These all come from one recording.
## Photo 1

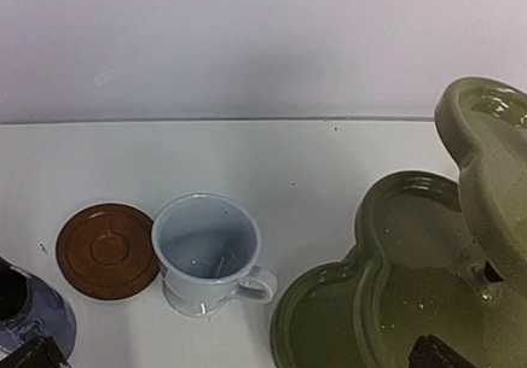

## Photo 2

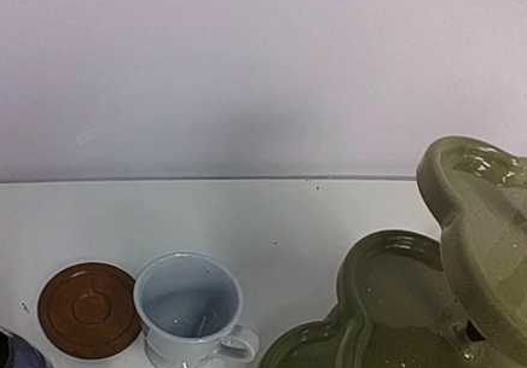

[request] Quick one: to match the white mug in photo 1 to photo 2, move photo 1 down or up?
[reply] down
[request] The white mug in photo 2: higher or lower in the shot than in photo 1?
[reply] lower
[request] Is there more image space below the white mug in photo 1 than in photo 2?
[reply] yes
